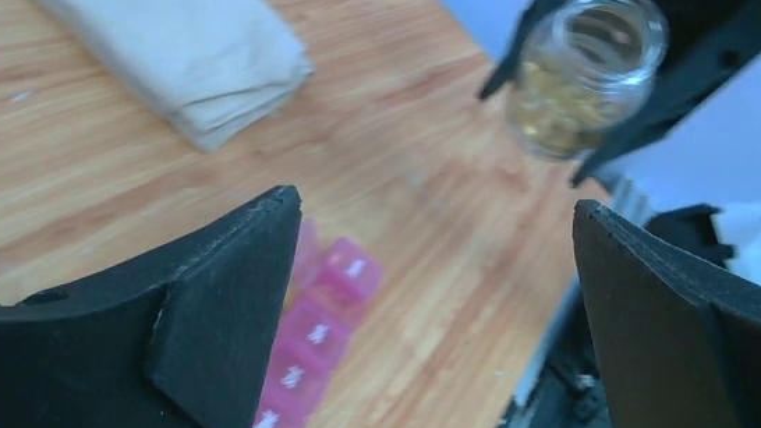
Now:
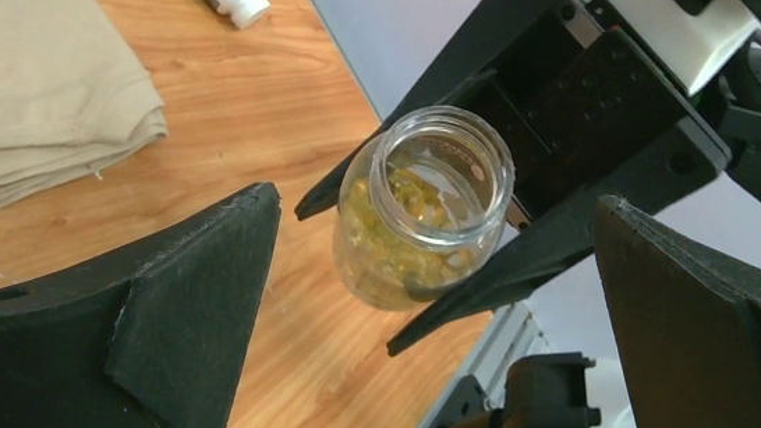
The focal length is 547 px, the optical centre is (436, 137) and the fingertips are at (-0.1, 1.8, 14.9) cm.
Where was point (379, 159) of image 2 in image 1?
[563, 28]
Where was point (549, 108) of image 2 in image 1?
out of view
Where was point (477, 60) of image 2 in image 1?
out of view
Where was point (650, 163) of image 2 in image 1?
out of view
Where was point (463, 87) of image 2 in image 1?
out of view
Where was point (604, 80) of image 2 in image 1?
out of view
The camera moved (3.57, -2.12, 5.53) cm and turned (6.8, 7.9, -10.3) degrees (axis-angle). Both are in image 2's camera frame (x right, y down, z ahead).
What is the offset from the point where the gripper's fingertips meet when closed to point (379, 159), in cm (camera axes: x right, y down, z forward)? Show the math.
In image 1: (563, 28)
Lens distortion: small
Without the rotation = (563, 28) rotated by (-6.8, -7.9, 10.3) degrees = (496, 113)
Disparity in x = 496 - 379 = 117 px
Pixels from centre = 496 - 436 = 60 px
Depth = (focal length × move right - pixels from centre × move ahead) / disparity = (547 × 3.57 - 60 × 5.53) / 117 = (1952.79 - 331.8) / 117 = 1620.99 / 117 = 13.9 cm
Right of the camera = (x - centre x) × depth / focal length = (379 - 436) × 13.9 / 547 = -1.4 cm
Down from the camera = (y - centre y) × depth / focal length = (159 - 137) × 13.9 / 547 = 0.6 cm
From the fingertips = (right, down, depth) - fingertips = (-1.4, 0.6, 13.9) - (-0.1, 1.8, 14.9) = (-1.3, -1.2, -1.0) cm
Between the fingers? maybe
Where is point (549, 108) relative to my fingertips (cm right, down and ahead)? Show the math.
In image 1: out of view, so can't triangulate
Depth by eye ≈ 20.8 cm
Right of the camera = (x - centre x) × depth / focal length = (549 - 436) × 20.8 / 547 = 4.3 cm
Down from the camera = (y - centre y) × depth / focal length = (108 - 137) × 20.8 / 547 = -1.1 cm
From the fingertips = (right, down, depth) - fingertips = (4.3, -1.1, 20.8) - (-0.1, 1.8, 14.9) = (4.4, -2.9, 5.9) cm
Between the fingers? no
